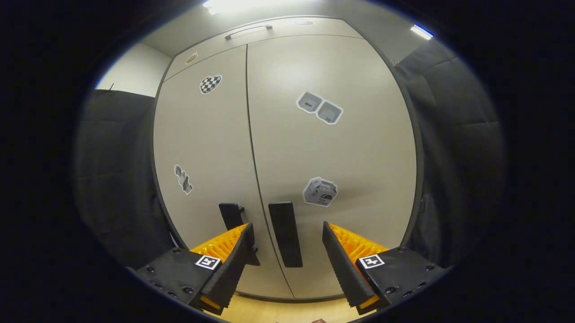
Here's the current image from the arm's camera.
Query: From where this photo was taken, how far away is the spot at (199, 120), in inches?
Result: approximately 8in
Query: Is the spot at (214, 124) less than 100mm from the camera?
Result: no
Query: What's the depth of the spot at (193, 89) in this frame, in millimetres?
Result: approximately 208mm
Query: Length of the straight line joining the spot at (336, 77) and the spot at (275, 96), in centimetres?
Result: approximately 10cm
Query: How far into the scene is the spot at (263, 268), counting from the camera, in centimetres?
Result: approximately 24cm
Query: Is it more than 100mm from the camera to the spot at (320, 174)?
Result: yes
